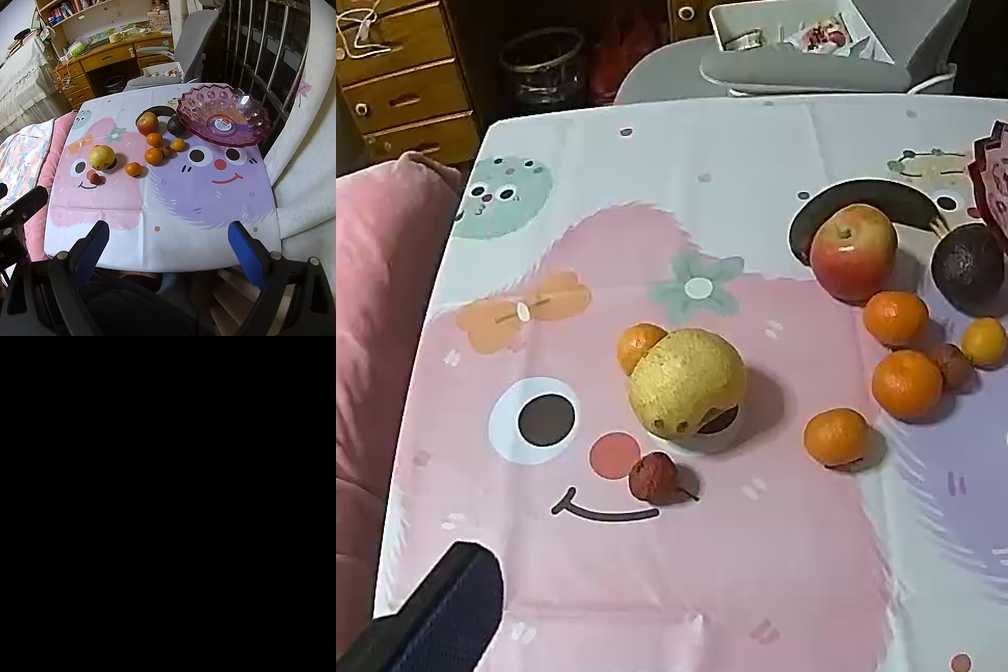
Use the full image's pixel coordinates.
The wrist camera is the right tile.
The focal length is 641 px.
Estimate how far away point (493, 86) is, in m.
1.437
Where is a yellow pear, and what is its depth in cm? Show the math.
Location: (685, 386)
Edges: (628, 394), (747, 372)
Apparent span = √((747 − 628)² + (394 − 372)²) = 121 px
True span ≈ 7.2 cm
Distance from the camera = focal length × true span / apparent span = 641 × 7.2 / 121 = 38.1 cm
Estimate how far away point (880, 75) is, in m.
0.640
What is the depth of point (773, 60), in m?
0.624
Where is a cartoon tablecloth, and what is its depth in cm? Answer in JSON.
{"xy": [768, 600], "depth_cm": 35.7}
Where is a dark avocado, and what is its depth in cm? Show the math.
Location: (968, 269)
Edges: (944, 237), (996, 295)
Apparent span = √((996 − 944)² + (295 − 237)²) = 78 px
True span ≈ 5.7 cm
Distance from the camera = focal length × true span / apparent span = 641 × 5.7 / 78 = 46.8 cm
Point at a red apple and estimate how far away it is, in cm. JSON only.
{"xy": [850, 249], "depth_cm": 44.0}
